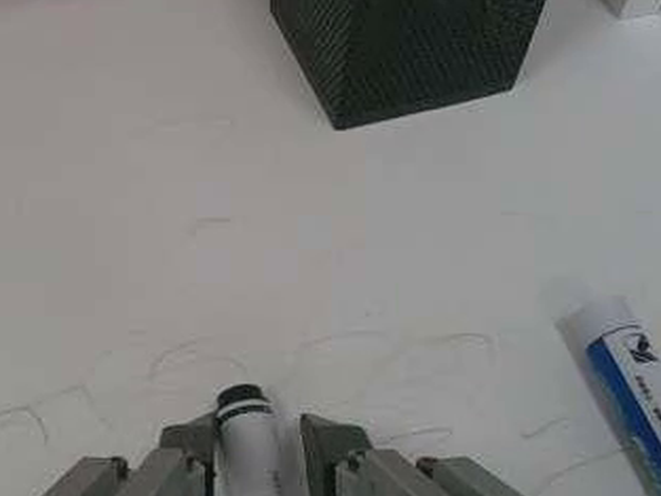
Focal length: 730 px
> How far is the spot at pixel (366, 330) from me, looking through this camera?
22.3 centimetres.
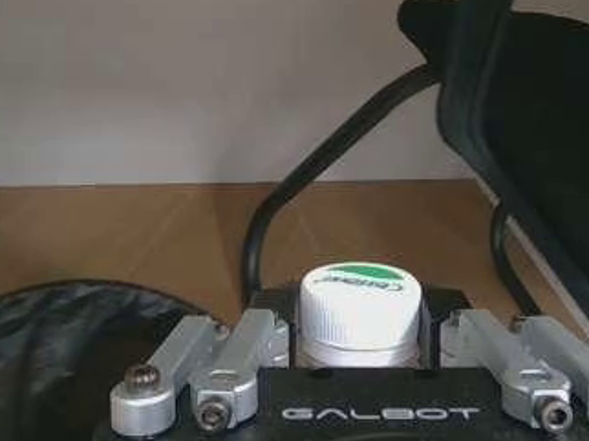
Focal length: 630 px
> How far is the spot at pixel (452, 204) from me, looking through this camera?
103.3 centimetres.
